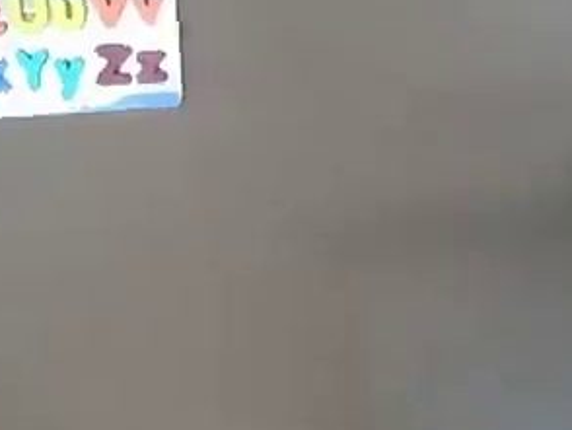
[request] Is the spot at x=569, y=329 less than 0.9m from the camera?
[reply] Yep.
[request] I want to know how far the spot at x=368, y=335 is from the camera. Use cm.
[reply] About 63.4cm.
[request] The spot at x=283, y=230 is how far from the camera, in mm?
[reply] About 616mm.
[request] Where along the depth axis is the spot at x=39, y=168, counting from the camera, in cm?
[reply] About 60.2cm.
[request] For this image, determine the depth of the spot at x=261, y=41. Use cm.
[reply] About 58.7cm.
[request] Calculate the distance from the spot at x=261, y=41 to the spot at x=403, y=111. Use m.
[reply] About 0.124m.
